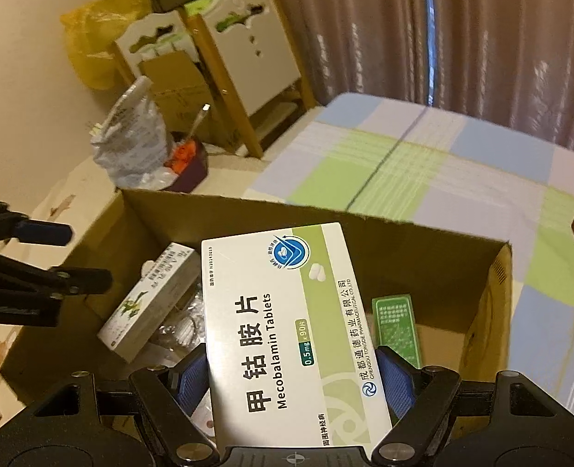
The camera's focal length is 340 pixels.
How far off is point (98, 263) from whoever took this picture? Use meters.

0.291 m

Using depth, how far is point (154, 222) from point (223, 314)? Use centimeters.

23.3 cm

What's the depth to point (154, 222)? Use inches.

13.0 in

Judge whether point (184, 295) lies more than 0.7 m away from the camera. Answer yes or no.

no

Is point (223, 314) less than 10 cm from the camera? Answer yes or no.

no

